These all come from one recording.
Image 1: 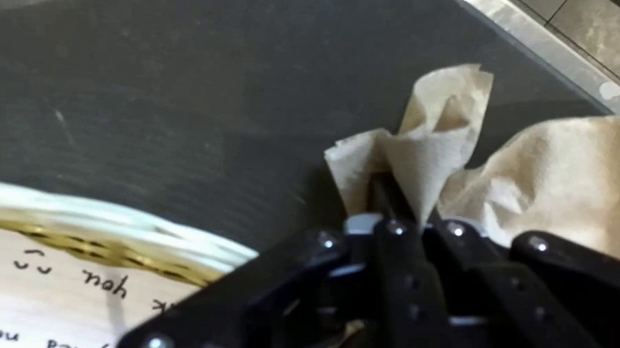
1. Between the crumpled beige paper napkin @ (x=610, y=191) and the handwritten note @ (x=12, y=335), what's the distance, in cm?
22.1 centimetres
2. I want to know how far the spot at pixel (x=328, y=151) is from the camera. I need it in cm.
16.2 centimetres
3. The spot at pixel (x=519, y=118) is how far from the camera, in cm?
17.5 centimetres
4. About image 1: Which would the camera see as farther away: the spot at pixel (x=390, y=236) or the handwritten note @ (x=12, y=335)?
The handwritten note @ (x=12, y=335)
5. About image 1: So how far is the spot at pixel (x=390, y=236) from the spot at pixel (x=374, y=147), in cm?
4.0 centimetres
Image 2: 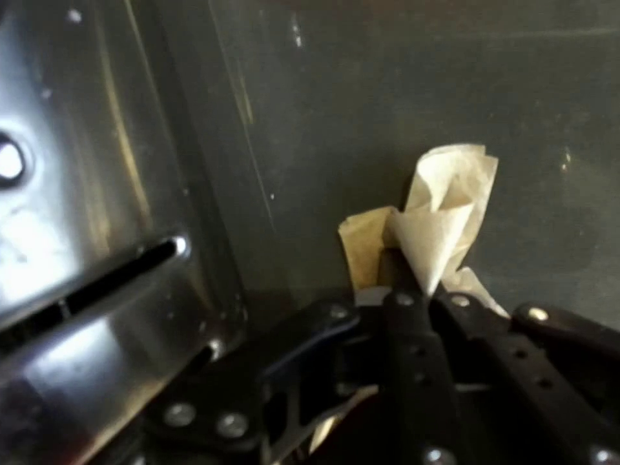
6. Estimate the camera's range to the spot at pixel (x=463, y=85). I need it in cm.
15.1 centimetres
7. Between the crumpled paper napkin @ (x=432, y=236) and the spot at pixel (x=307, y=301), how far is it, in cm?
7.2 centimetres
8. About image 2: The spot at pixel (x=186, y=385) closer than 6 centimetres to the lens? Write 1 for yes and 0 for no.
0
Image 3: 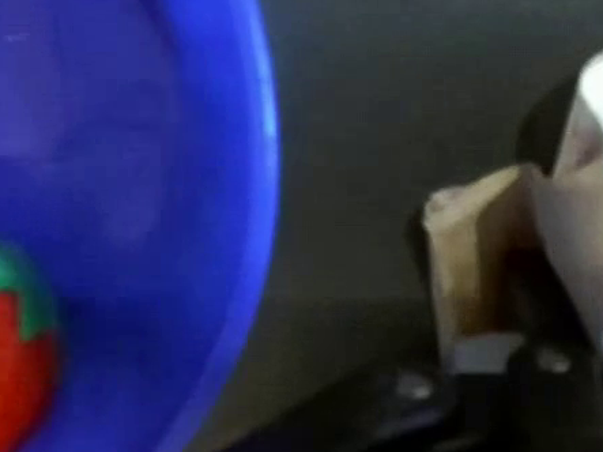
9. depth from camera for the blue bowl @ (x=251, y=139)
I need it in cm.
12.5 centimetres
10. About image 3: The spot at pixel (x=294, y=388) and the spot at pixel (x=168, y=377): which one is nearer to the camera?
The spot at pixel (x=168, y=377)
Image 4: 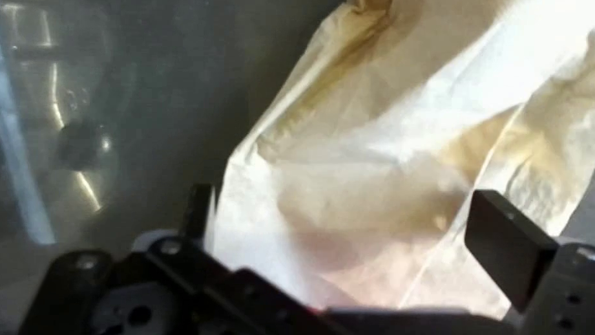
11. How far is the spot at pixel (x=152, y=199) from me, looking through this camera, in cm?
21.8 centimetres
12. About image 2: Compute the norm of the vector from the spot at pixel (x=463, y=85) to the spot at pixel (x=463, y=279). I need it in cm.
6.4 centimetres
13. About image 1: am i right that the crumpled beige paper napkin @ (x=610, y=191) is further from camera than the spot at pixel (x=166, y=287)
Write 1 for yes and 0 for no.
0
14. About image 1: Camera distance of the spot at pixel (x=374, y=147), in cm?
15.7 centimetres
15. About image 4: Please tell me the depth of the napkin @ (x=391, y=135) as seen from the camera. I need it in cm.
16.5 centimetres
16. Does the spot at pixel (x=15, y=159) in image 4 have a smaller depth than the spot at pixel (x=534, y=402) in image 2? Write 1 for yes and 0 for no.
0
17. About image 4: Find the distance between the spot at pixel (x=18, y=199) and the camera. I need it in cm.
23.7 centimetres
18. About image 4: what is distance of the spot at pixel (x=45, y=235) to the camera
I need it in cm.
23.9 centimetres
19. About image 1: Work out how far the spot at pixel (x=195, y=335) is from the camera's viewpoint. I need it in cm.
8.9 centimetres
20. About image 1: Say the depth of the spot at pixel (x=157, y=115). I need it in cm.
17.4 centimetres
